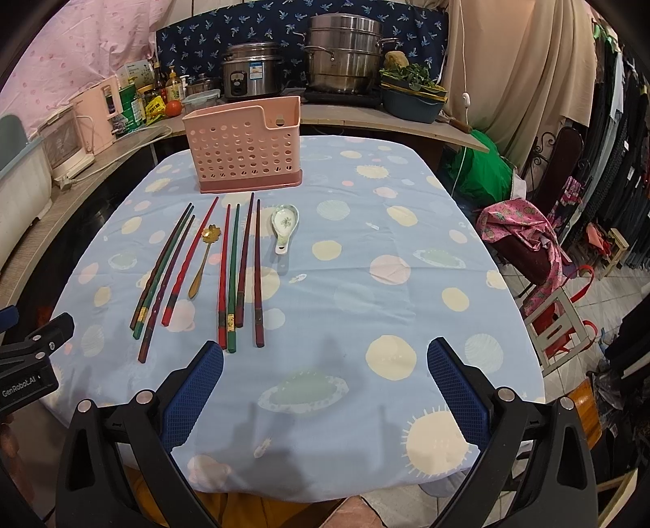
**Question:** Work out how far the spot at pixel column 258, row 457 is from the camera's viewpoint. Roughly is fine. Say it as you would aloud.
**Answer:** fifteen centimetres

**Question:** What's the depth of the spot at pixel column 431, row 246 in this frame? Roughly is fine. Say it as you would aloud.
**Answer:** thirty-two centimetres

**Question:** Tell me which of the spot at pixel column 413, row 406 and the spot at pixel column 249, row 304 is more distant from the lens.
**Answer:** the spot at pixel column 249, row 304

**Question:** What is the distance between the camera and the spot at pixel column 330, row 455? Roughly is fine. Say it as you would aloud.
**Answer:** sixteen centimetres

